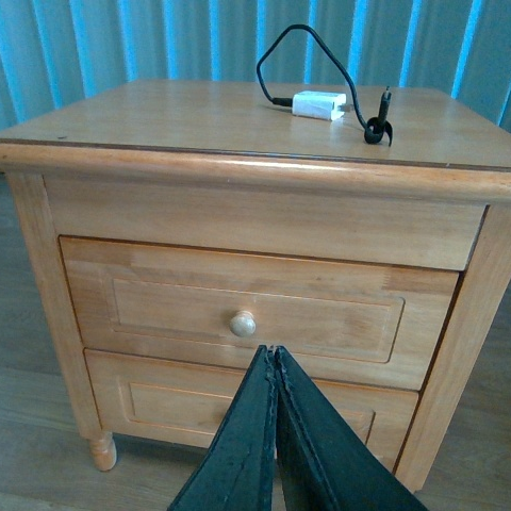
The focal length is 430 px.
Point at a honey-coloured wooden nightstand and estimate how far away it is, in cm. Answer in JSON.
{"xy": [258, 213], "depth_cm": 36.1}
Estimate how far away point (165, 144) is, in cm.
35.3
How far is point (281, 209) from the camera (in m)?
0.355
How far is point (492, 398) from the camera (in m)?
0.744
